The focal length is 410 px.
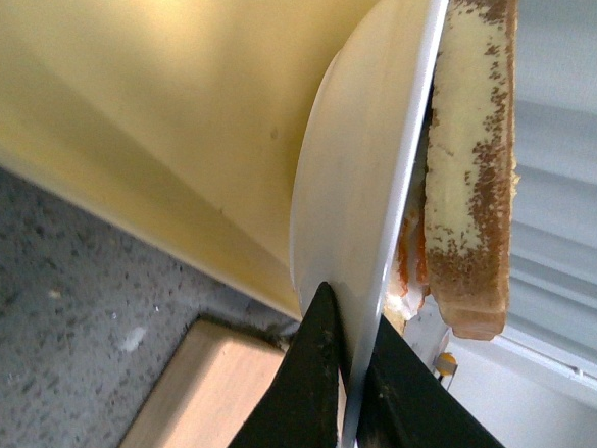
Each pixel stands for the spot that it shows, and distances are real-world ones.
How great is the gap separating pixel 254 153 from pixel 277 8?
5.1 centimetres

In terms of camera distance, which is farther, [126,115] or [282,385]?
[126,115]

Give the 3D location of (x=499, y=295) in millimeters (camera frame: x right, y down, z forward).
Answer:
(47, 17, 94)

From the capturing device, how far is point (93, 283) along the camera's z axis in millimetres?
112

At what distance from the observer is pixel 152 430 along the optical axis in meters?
0.140

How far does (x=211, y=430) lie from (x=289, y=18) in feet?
0.521

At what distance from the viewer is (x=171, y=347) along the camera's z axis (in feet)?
0.483

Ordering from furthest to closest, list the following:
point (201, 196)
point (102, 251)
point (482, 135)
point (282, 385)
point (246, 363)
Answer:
point (246, 363)
point (201, 196)
point (102, 251)
point (482, 135)
point (282, 385)

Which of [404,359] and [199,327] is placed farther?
[199,327]

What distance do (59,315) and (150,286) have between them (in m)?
0.028

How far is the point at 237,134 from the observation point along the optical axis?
141mm

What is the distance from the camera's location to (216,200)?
14.1 cm

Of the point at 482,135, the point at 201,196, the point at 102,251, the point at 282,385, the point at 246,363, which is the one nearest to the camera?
the point at 282,385

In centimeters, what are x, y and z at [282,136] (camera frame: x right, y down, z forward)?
(-0.7, -3.5, 16.3)

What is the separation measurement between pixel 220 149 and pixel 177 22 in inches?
1.61

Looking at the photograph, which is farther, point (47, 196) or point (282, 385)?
point (47, 196)

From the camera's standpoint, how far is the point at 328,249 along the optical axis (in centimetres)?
9.7

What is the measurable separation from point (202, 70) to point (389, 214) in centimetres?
7.9

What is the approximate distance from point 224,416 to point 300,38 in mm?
153

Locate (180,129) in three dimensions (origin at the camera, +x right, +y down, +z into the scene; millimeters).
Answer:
(-34, -28, 118)

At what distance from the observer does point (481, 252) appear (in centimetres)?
9.1

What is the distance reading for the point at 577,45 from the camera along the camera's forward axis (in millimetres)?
332

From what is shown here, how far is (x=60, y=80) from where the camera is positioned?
0.084 m
